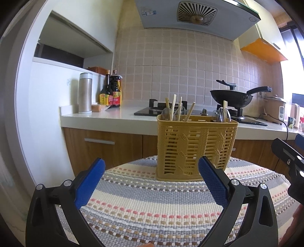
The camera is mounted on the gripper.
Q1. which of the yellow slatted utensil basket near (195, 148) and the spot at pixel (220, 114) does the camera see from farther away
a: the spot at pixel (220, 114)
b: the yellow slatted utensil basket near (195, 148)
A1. a

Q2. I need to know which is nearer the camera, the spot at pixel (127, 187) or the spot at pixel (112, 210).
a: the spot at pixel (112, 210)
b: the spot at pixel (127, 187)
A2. a

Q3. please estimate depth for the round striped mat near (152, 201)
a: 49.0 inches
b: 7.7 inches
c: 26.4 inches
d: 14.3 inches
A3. b

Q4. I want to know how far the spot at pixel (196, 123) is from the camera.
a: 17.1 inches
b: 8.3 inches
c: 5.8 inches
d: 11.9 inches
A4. b

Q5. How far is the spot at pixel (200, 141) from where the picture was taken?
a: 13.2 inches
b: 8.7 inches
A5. b

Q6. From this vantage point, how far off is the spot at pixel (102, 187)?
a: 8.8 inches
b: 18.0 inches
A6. a

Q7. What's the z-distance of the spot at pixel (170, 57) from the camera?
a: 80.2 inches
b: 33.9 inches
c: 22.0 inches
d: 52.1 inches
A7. b

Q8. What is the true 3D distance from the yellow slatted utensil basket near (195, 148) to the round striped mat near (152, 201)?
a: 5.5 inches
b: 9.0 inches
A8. a

